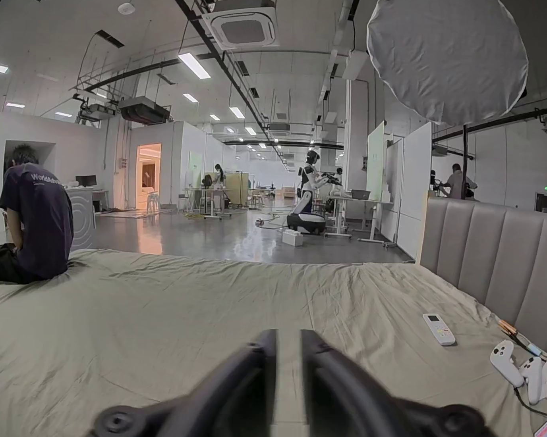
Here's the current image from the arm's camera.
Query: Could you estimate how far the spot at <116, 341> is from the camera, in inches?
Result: 15.2 in.
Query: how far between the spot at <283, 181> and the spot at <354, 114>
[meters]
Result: 2.996 m.
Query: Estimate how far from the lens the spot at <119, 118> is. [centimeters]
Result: 593.4 cm.
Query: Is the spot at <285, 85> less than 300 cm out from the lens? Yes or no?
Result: No.
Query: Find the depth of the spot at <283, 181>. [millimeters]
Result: 7171 mm.
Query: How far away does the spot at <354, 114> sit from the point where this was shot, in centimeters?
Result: 551.2 cm.
